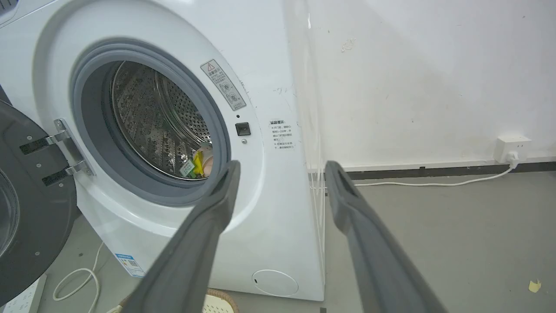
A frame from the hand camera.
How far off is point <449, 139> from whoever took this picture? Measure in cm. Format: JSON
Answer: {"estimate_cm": 77.4}
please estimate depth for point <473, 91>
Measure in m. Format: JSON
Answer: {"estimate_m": 0.693}
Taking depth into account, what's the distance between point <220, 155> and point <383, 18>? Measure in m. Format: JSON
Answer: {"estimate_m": 0.679}
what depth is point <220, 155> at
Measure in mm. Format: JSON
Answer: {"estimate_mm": 379}
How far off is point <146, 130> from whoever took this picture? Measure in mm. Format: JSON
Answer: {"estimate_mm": 560}
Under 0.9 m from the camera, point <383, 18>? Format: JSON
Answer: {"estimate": true}
